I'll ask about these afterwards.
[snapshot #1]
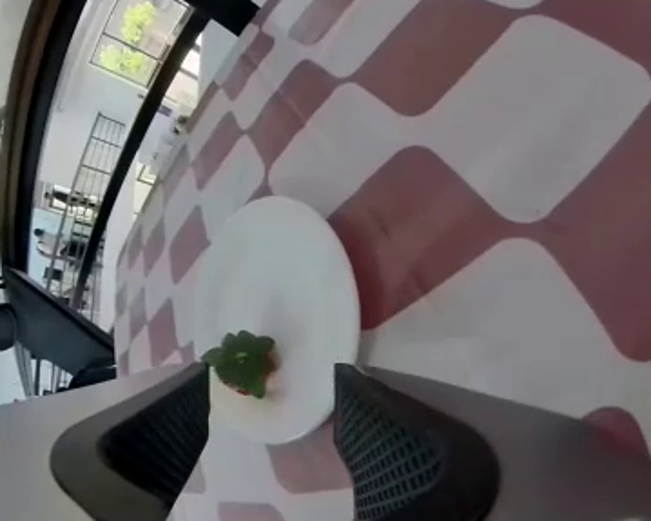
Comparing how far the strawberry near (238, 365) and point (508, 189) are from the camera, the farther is the strawberry near (238, 365).
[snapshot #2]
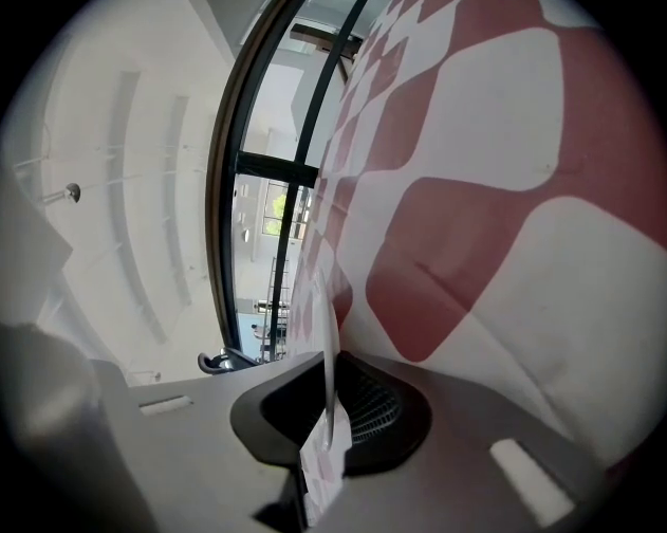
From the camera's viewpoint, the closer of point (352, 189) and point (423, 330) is point (423, 330).
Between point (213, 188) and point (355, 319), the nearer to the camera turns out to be point (355, 319).
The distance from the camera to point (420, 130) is 2.8 inches.
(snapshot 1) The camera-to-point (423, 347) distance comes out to 4.6 inches.
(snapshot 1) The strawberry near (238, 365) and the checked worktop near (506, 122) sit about 7.3 inches from each other.
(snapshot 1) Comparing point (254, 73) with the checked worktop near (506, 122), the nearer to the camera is the checked worktop near (506, 122).
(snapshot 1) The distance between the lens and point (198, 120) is 12.1 inches.
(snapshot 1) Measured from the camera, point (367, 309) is 5.3 inches away.
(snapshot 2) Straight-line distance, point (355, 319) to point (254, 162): 17.6 inches.
